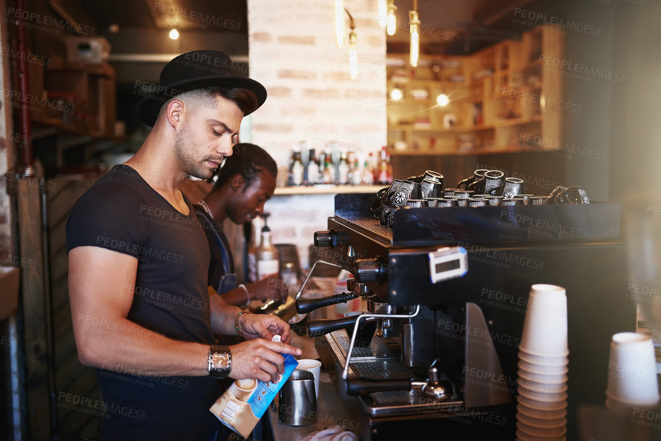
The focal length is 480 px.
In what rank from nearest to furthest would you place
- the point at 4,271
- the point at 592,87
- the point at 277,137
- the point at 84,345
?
the point at 84,345, the point at 4,271, the point at 277,137, the point at 592,87

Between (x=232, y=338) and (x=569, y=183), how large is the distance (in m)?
4.00

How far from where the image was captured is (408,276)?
0.99 metres

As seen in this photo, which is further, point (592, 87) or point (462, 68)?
point (462, 68)

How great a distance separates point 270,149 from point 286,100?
1.07 feet

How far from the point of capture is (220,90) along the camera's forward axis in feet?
4.16

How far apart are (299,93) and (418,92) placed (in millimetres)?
4110

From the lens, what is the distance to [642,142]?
363 centimetres

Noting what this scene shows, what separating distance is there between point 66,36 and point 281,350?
4.00 metres

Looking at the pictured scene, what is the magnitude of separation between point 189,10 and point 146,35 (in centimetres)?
116

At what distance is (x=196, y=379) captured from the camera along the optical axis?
1.29 metres

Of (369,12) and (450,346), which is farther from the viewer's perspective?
(369,12)

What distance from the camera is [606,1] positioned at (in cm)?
411

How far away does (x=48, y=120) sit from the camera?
279cm

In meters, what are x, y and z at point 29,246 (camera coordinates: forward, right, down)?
(2.34, -1.47, 0.13)

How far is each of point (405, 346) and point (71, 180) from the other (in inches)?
82.3

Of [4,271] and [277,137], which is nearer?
[4,271]

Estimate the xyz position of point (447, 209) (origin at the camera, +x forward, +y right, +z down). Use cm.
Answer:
(105, 26, -3)

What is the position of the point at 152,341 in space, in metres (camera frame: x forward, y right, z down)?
(1.06, -0.39, 0.27)

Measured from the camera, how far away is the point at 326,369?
5.06 ft

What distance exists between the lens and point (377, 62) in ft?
10.2

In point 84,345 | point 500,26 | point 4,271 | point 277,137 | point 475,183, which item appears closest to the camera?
point 84,345

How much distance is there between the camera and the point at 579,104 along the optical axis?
15.1 ft
